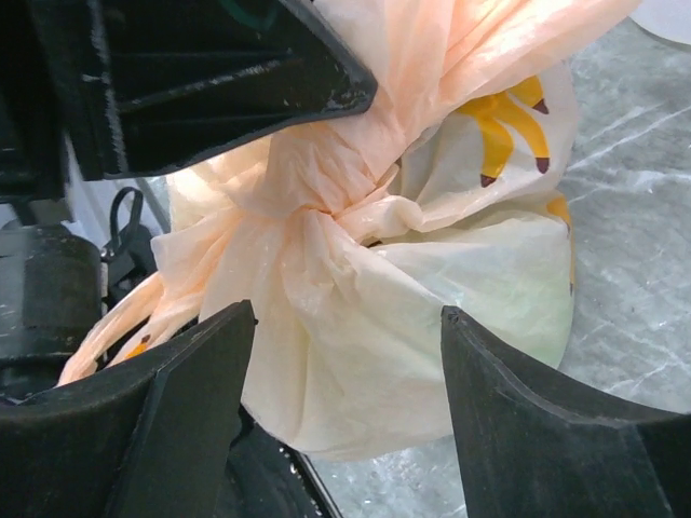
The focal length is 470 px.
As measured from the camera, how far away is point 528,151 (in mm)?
174

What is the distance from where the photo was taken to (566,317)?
0.692 ft

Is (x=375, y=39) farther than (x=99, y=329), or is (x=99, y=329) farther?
(x=99, y=329)

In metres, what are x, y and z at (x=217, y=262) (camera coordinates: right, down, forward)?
(-0.047, 0.001, 0.175)

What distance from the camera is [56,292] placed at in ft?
0.774

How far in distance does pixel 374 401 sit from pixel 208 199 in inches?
4.18

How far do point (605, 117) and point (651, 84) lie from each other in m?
0.032

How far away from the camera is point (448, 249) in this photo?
16.6cm

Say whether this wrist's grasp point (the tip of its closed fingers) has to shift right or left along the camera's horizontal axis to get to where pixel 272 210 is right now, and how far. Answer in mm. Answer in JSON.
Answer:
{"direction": "left", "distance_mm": 24}

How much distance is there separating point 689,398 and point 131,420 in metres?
0.261

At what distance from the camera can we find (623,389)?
0.786ft

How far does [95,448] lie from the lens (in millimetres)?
65

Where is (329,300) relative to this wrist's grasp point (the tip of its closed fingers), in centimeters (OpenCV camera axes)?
(-0.4, -0.4, 0.5)

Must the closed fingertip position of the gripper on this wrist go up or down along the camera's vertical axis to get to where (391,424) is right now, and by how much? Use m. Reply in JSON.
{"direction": "down", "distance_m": 0.042}

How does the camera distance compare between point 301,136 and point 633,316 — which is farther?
point 633,316

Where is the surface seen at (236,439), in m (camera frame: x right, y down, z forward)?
(-0.071, 0.119, 0.310)

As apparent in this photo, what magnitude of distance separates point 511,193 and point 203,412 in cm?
13.2

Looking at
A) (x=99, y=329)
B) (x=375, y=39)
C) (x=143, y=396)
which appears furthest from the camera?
(x=99, y=329)

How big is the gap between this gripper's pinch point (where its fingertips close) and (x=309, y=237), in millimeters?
28

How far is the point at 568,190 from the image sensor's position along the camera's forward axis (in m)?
0.277

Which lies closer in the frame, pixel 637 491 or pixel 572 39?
pixel 637 491

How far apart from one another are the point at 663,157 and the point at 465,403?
235mm

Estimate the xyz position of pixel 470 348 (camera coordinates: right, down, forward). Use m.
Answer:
(0.029, 0.021, 0.107)

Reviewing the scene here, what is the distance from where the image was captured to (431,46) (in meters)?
0.144

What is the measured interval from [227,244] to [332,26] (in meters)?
0.083

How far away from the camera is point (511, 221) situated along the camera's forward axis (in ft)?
0.599

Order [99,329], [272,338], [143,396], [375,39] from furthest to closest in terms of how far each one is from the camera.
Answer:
[99,329]
[272,338]
[375,39]
[143,396]
